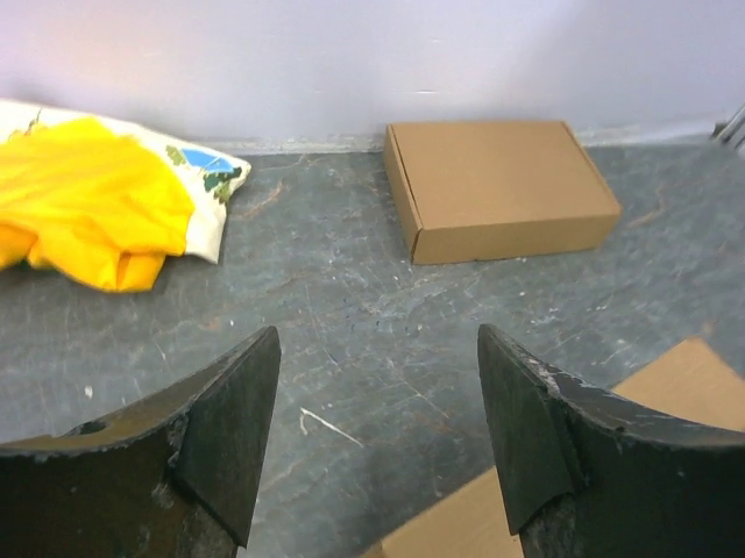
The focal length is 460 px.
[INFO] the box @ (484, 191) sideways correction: 13.1 cm right
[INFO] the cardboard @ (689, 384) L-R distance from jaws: 20.2 cm right
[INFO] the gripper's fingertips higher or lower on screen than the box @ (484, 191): lower
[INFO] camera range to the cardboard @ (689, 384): 28.8 cm
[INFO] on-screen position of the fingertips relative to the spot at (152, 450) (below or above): above
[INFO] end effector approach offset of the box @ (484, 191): 34.6 cm
